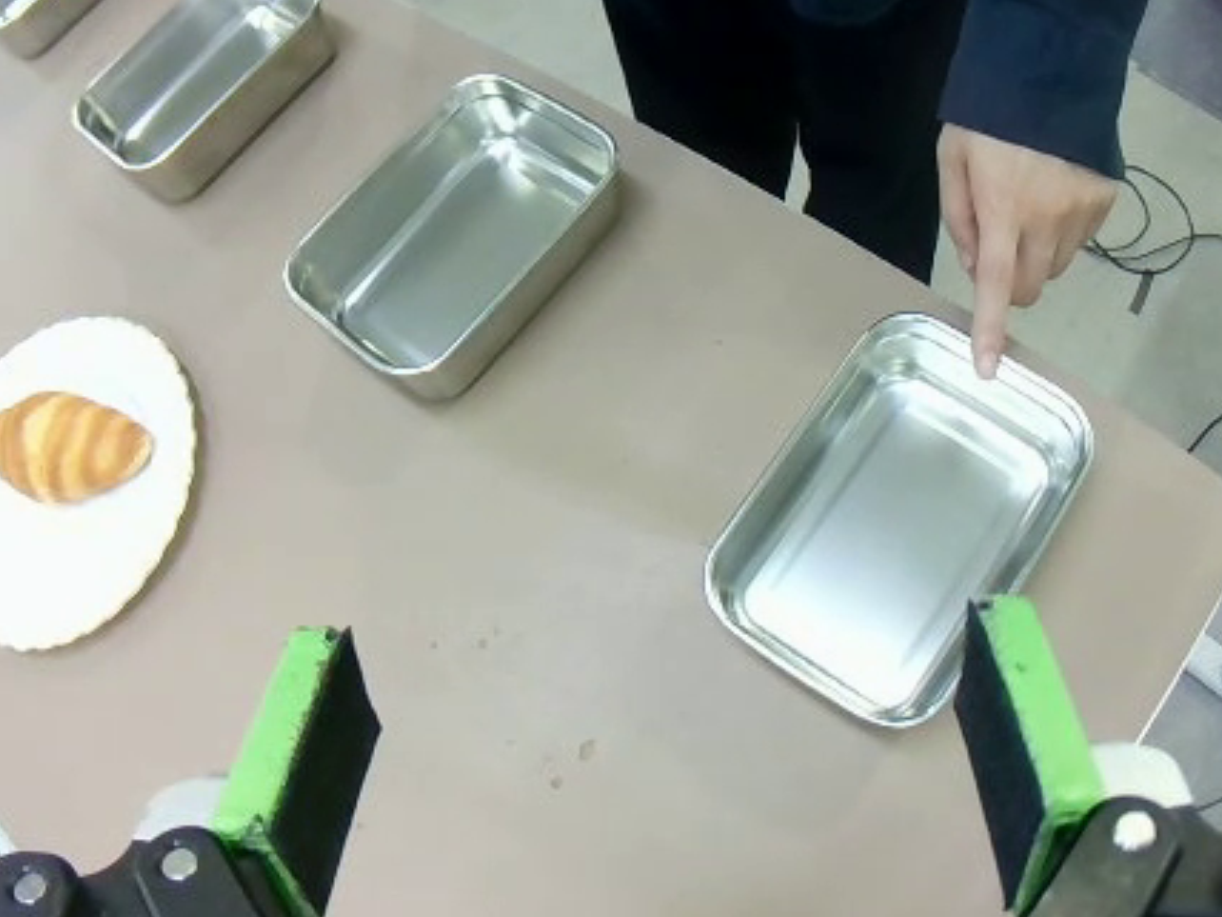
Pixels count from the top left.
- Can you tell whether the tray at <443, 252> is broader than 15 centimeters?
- Yep
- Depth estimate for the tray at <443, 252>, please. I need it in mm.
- 622 millimeters
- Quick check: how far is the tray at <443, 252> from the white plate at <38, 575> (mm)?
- 329 millimeters
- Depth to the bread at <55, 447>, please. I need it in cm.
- 56.5 centimeters
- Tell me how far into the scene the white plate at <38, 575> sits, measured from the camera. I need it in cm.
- 56.9 centimeters
